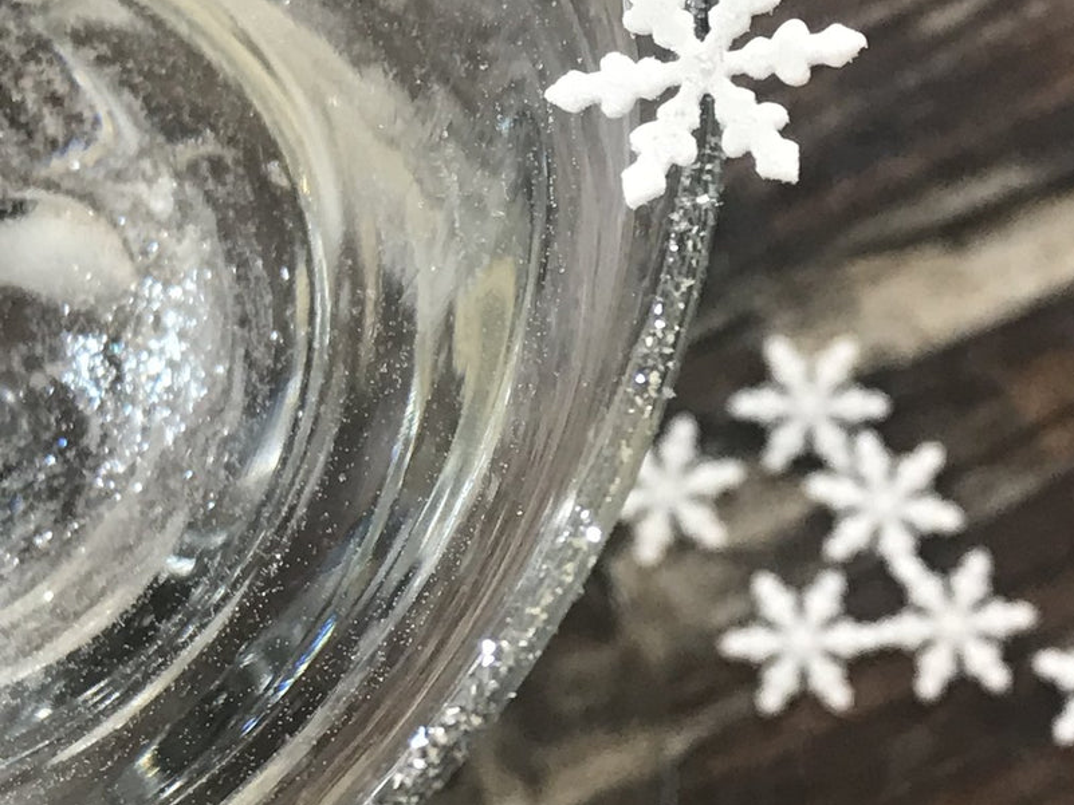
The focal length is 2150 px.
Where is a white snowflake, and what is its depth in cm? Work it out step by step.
Pixel: (705, 68)
Opposite edges: (566, 110), (838, 26)
Size in the image = sqrt((838 - 566)**2 + (110 - 26)**2) = 285 px
Real size ~ 1.8 cm
Distance = focal length * real size / size in the image = 2150 * 1.8 / 285 = 13.6 cm
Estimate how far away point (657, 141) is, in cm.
13.3
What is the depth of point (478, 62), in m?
0.168
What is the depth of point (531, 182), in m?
0.161
